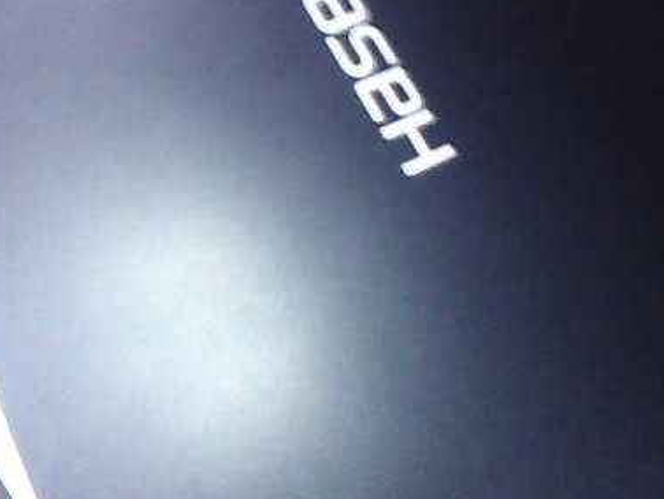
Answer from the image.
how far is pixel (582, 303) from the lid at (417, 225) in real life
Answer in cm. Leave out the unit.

4.8

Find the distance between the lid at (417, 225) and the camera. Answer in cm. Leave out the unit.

21.1

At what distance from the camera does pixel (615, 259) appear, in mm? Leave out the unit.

207

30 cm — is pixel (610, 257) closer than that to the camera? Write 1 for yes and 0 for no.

1

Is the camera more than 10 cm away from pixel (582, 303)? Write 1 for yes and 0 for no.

1

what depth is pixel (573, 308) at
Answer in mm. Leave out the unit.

205

